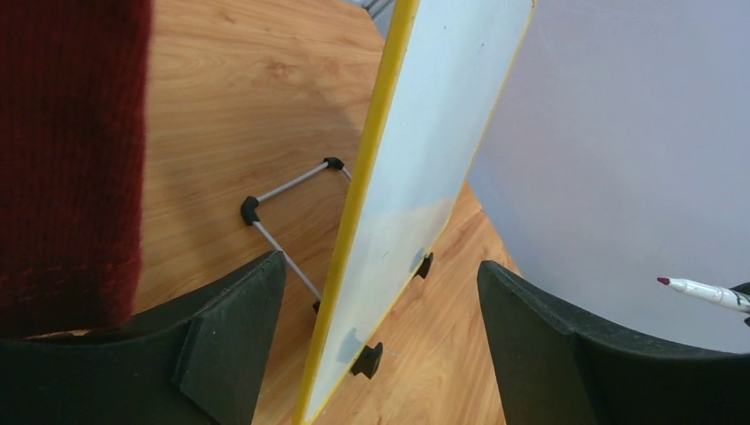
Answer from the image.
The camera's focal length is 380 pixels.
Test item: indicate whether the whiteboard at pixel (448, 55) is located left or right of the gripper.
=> right
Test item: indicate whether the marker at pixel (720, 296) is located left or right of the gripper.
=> right
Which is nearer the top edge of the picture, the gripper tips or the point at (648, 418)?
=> the gripper tips
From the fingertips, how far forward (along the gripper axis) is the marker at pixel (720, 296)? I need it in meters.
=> 0.017 m
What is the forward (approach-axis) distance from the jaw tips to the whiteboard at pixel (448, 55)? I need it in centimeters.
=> 8.3 cm
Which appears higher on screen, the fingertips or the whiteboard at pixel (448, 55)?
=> the whiteboard at pixel (448, 55)
